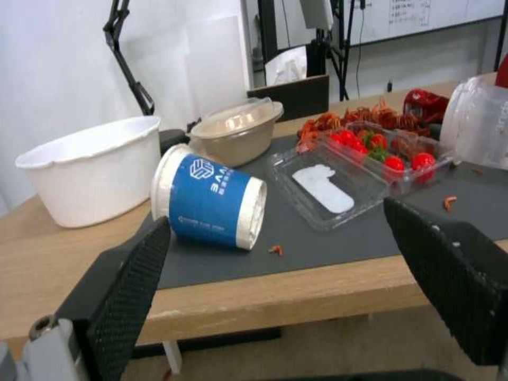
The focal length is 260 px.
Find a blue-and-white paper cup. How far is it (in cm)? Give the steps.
Pixel: (212, 201)
Endpoints: (153, 176), (260, 227)
Size in the image = √((260 - 153)² + (227 - 176)²) = 119 px
Physical size ≈ 13.0 cm
Depth = focal length × physical size / size in the image = 260 × 13.0 / 119 = 28.4 cm
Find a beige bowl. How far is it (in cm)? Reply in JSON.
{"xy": [238, 133], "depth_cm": 44.8}
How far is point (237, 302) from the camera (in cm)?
23.6
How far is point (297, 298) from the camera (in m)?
0.228
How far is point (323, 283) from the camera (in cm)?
23.5
